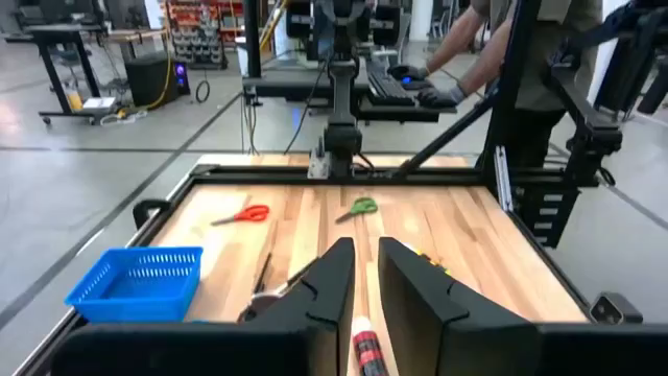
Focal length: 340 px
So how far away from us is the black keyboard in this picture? 129.1 centimetres
